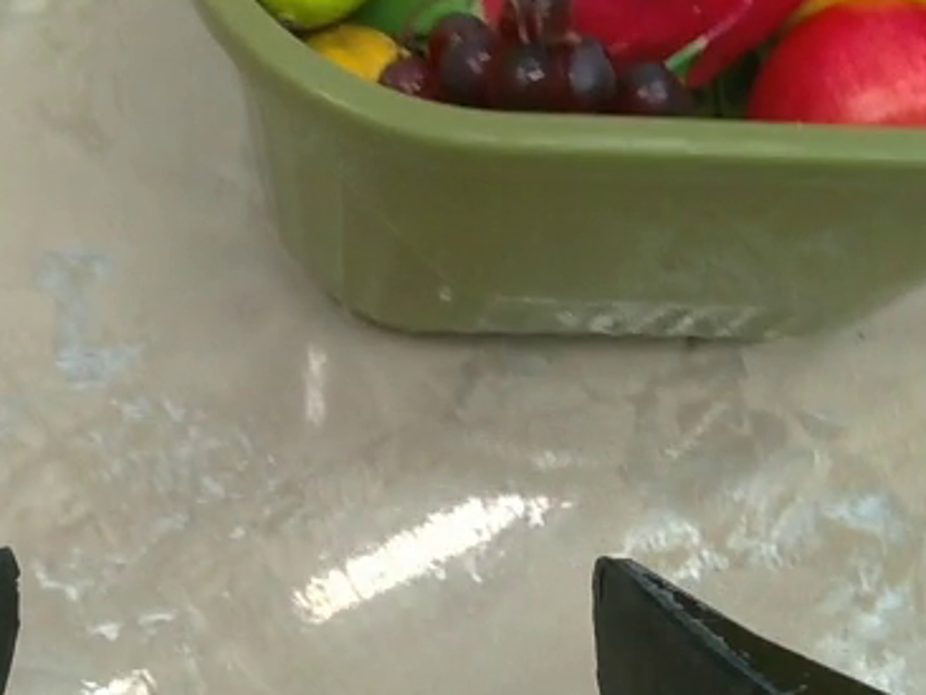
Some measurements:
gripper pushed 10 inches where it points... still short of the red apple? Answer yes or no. No.
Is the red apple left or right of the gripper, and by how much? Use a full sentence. Measured left/right from the fingertips, the red apple sits 6.6 inches to the right.
